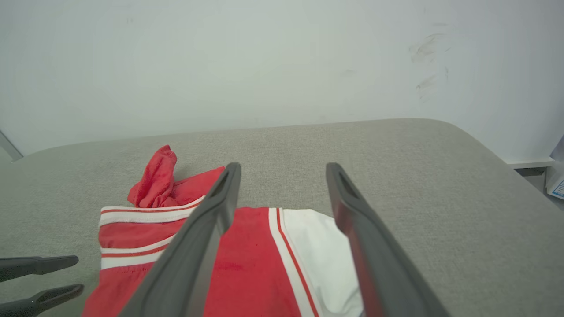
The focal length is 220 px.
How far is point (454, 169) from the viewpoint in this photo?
317 mm

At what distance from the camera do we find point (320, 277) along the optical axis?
0.670 feet

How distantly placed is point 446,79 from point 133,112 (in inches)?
35.82

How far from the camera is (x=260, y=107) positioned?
633 mm

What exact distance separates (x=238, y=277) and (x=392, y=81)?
0.594 meters

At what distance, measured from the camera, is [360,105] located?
61.5 cm

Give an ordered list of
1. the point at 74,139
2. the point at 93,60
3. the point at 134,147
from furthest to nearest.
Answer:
the point at 74,139, the point at 93,60, the point at 134,147

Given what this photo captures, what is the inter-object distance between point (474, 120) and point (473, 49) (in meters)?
0.213

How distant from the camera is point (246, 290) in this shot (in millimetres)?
188

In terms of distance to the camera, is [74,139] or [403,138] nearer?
[403,138]

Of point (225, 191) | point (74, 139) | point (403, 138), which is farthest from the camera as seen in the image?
point (74, 139)

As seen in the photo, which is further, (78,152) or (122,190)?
(78,152)

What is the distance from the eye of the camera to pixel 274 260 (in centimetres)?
21.2

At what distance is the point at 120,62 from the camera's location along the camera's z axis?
0.578 m

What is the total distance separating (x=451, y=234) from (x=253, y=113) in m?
0.539

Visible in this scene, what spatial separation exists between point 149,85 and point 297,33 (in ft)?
1.445

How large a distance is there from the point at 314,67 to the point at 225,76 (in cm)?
24.2

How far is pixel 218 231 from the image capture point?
0.078 m

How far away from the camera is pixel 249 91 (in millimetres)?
607

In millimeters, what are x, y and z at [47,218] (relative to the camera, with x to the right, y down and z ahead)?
(-352, 94, 305)

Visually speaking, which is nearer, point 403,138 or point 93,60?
point 403,138

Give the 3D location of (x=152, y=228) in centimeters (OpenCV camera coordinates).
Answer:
(-13.4, 7.6, 22.1)

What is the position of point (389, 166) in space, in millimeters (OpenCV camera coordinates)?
(168, 16, 330)
